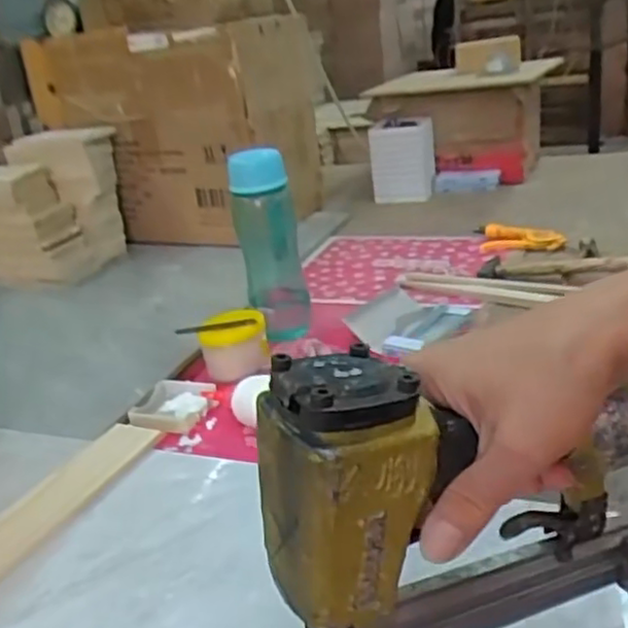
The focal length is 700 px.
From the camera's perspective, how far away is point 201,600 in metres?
0.482

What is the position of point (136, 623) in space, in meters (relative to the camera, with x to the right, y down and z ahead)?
(-0.120, 0.209, 0.471)

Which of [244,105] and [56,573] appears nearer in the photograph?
[56,573]

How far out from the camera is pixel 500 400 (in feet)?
0.935

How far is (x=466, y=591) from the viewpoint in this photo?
33.8 cm

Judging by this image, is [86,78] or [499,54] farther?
[499,54]

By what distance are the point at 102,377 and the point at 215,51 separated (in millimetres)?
556

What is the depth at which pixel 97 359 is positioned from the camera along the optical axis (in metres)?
0.879

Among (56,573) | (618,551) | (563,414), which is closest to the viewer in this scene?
(563,414)

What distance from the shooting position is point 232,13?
1.526 metres

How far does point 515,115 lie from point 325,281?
556mm

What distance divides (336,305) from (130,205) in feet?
1.657

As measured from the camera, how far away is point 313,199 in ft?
4.516

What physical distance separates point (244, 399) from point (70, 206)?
0.626 meters

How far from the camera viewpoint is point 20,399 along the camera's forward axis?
2.596 feet

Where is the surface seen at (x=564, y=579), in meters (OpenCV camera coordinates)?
(0.132, 0.140, 0.365)

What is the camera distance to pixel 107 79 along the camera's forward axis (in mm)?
1205

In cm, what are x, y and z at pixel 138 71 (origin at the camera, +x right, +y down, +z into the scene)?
(-29.2, -40.4, 118.4)

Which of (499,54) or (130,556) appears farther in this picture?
(499,54)

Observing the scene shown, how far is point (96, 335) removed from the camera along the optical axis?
945 mm

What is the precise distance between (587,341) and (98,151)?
3.601 ft

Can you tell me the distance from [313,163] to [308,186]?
56 millimetres

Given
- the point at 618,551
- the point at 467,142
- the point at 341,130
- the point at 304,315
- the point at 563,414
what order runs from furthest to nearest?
the point at 341,130, the point at 467,142, the point at 304,315, the point at 618,551, the point at 563,414
